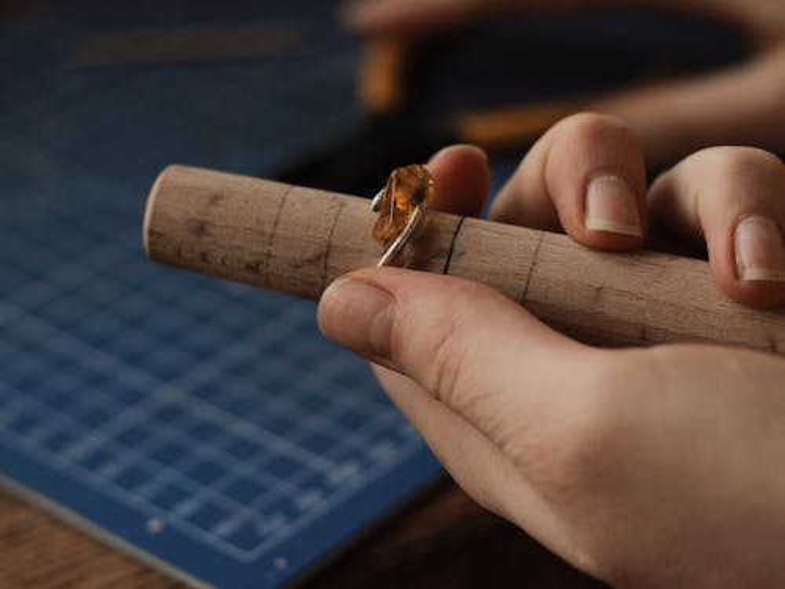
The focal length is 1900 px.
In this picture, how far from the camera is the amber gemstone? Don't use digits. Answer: thirty-six centimetres
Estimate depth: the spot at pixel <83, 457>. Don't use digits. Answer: forty-five centimetres
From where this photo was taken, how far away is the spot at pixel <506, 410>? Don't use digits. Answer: thirty-three centimetres
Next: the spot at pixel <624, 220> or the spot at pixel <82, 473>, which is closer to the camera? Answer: the spot at pixel <624, 220>
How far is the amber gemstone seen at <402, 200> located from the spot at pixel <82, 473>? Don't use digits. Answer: thirteen centimetres
